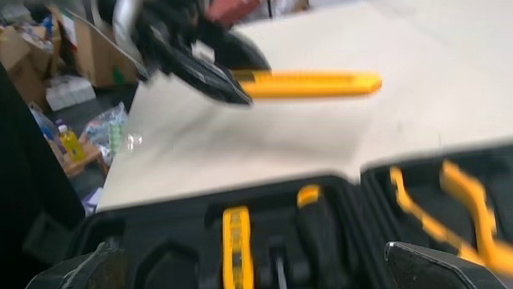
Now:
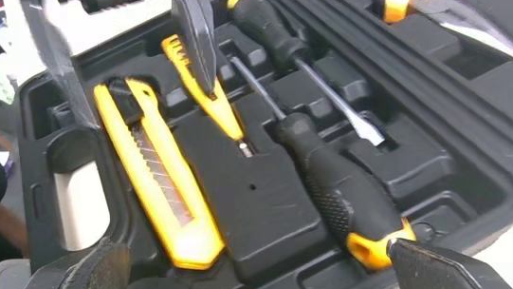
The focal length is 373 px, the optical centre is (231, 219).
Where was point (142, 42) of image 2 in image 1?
[205, 210]
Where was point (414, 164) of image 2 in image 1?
out of view
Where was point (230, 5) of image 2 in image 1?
[299, 204]
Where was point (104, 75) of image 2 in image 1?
[161, 230]
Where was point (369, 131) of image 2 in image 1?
out of view
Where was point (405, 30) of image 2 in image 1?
out of view
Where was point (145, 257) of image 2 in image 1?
out of view
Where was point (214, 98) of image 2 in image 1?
out of view
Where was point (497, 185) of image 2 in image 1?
out of view
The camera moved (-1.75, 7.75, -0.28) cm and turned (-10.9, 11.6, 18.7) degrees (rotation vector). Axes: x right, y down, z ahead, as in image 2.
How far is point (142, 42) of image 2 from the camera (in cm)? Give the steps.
In image 1: (205, 210)
Lens distortion: small
Without the rotation = (205, 210) rotated by (10.9, -11.6, -18.7) degrees = (113, 159)
Disparity in y = 159 - 42 = 117 px
Pixels from centre = 159 - 219 = -60 px
Depth = (focal length * move down - pixels from centre * move ahead) / disparity = (373 * 7.75 - (-60) * (-0.28)) / 117 = (2890.75 - 16.8) / 117 = 2873.95 / 117 = 24.6 cm
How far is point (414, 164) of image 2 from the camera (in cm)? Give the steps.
In image 1: out of view, so can't triangulate
Estimated depth ≈ 14.8 cm
